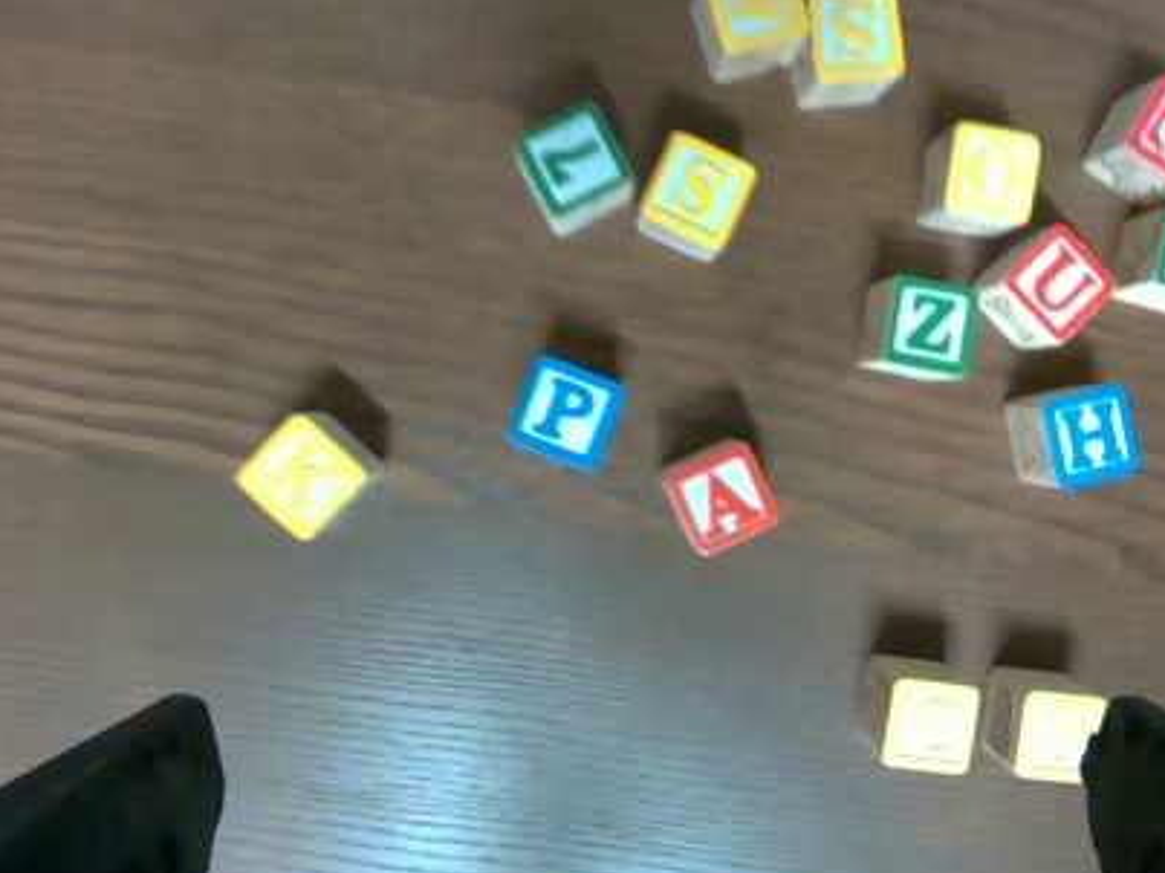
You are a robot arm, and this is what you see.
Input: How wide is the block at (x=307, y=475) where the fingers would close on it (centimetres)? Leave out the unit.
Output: 3.4
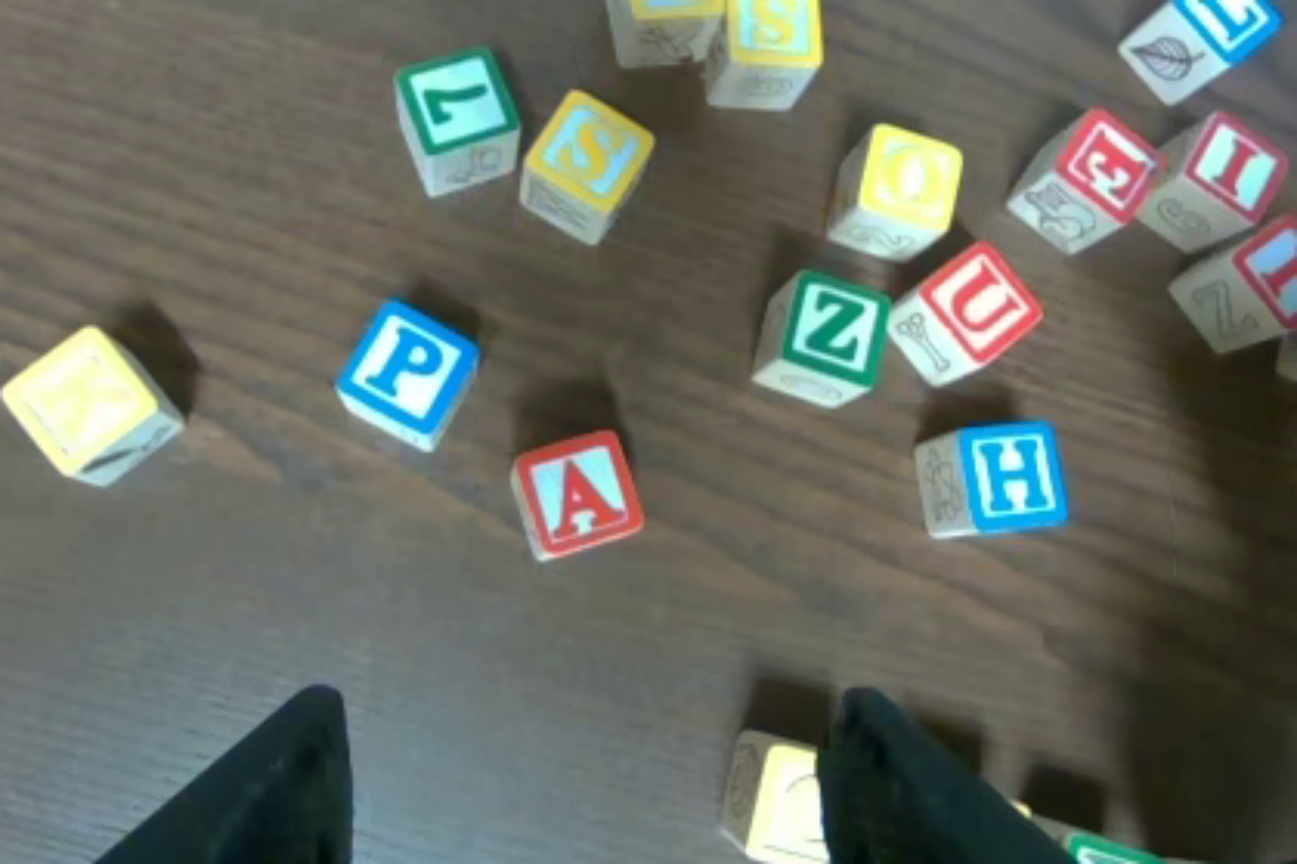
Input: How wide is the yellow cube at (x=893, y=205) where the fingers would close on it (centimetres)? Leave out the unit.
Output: 3.7
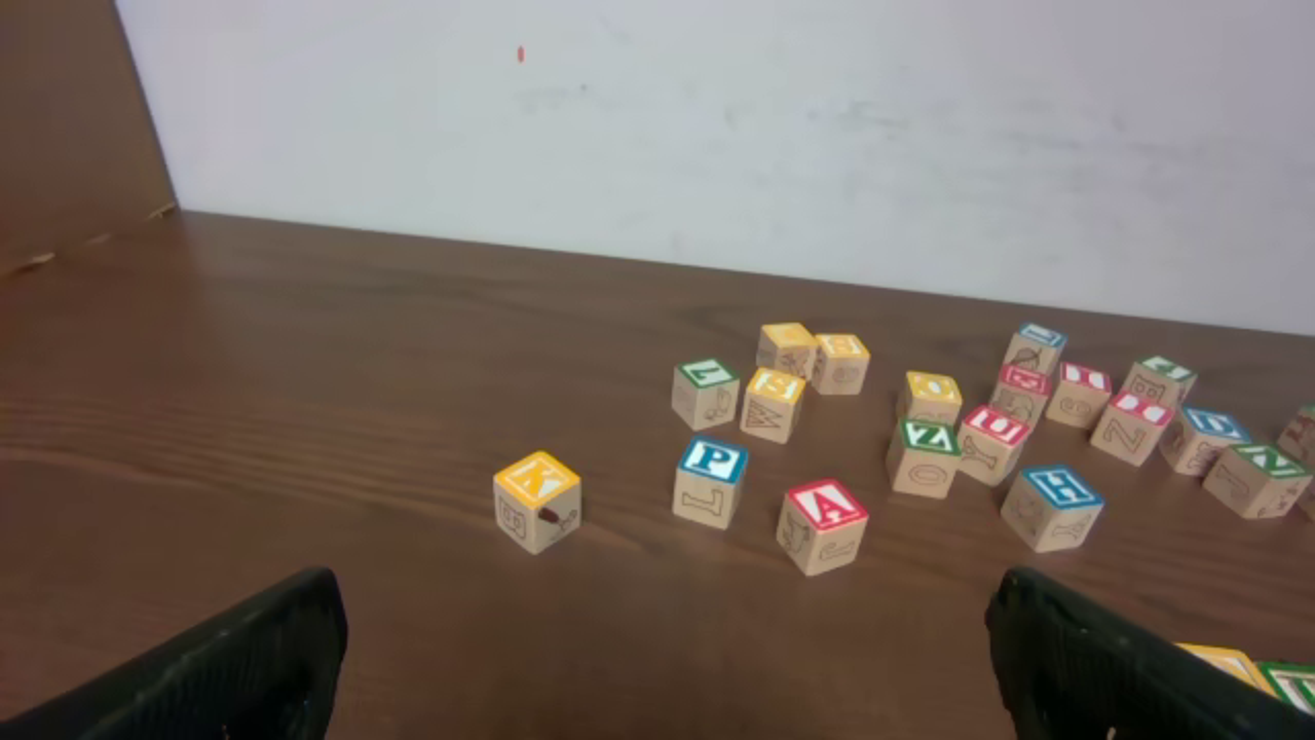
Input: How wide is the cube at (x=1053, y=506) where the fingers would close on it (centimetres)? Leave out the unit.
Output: 4.2
